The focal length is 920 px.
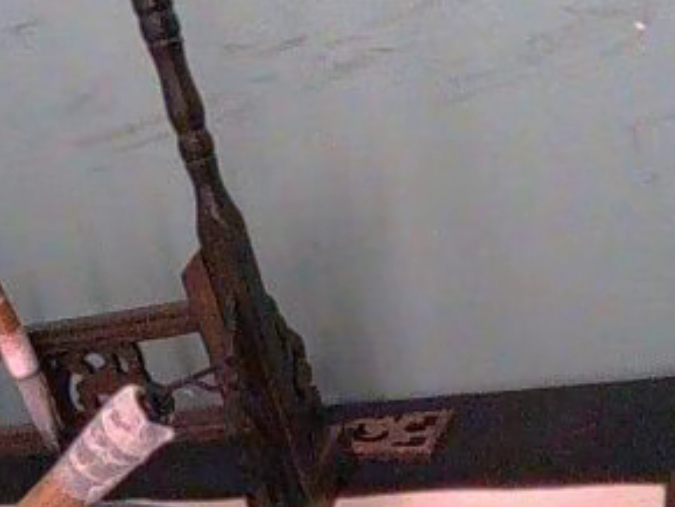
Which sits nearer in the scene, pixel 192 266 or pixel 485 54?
pixel 192 266

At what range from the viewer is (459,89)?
1.319 ft

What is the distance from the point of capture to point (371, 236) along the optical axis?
1.446ft

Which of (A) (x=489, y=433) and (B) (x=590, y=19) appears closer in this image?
(B) (x=590, y=19)

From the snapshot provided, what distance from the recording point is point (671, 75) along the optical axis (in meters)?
0.373

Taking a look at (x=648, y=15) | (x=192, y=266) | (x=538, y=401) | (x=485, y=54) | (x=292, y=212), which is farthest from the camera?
(x=292, y=212)

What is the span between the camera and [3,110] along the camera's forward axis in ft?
1.572

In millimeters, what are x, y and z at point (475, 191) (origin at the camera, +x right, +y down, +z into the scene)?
(62, -27, 416)

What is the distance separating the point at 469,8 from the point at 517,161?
0.067 m

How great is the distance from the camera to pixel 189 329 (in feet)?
1.144

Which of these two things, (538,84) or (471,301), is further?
(471,301)

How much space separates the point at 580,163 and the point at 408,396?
0.147 metres

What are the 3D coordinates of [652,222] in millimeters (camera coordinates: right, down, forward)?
(134, -13, 395)

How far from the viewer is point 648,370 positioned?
41.8cm

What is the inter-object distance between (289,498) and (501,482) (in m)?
0.086

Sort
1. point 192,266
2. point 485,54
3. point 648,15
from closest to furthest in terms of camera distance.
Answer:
point 192,266, point 648,15, point 485,54

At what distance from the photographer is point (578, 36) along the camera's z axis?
379 millimetres

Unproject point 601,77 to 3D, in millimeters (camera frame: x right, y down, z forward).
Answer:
(107, -70, 382)

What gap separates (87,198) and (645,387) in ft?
0.962

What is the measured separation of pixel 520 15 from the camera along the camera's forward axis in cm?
38.3

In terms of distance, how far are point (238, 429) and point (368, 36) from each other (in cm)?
18.1

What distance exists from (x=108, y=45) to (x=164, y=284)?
0.125 meters

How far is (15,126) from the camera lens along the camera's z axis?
481 millimetres
